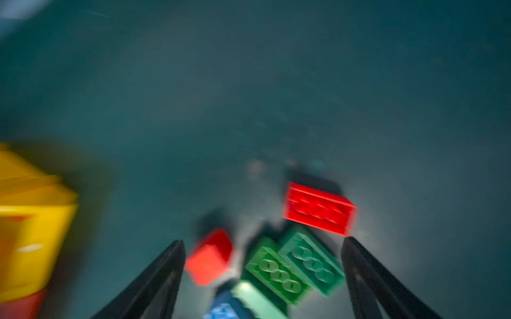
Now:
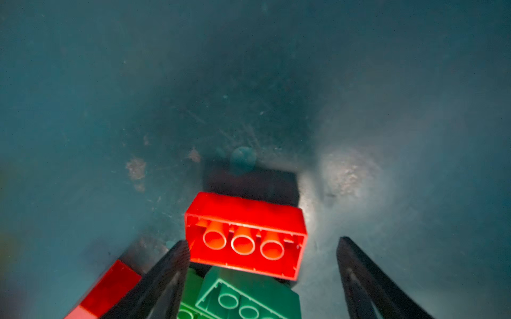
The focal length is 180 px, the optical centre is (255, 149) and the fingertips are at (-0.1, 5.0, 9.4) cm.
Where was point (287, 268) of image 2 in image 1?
[341, 228]
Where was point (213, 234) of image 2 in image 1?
[301, 202]
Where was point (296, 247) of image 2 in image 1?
[348, 213]
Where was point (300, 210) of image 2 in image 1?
[347, 198]
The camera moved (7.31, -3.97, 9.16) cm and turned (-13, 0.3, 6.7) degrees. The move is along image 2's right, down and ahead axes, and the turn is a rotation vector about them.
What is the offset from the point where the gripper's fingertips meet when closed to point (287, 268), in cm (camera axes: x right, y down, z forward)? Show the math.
Same point in image 1: (341, 228)
Lens distortion: small
With the camera's turn undone = (341, 228) rotated by (13, -0.3, -6.7) degrees = (340, 173)
Disparity in y = 173 - 268 = -95 px
Pixels from centre = 173 - 149 = 24 px
Depth = (focal length × move down - pixels from centre × move ahead) / disparity = (180 × (-3.97) - 24 × 9.16) / (-95) = (-714.6 - 219.84) / (-95) = -934.44 / (-95) = 9.8 cm
Right of the camera ≈ 1.7 cm
Down from the camera ≈ 6.1 cm
Offset = (right, down, depth) - fingertips = (1.7, 6.1, 9.8) - (-0.1, 5.0, 9.4) = (1.8, 1.1, 0.4) cm
Between the fingers? maybe
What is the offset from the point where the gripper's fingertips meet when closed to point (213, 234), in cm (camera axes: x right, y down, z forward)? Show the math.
Same point in image 1: (301, 202)
Lens distortion: small
With the camera's turn undone = (301, 202) rotated by (13, -0.3, -6.7) degrees = (302, 154)
Disparity in x = 302 - 213 = 89 px
Pixels from centre = 302 - 255 = 47 px
Depth = (focal length × move right - pixels from centre × move ahead) / disparity = (180 × 7.31 - 47 × 9.16) / 89 = (1315.8 - 430.52) / 89 = 885.28 / 89 = 9.9 cm
Right of the camera ≈ -2.4 cm
Down from the camera ≈ 4.5 cm
Offset = (right, down, depth) - fingertips = (-2.4, 4.5, 9.9) - (-0.1, 5.0, 9.4) = (-2.3, -0.5, 0.5) cm
Between the fingers? maybe
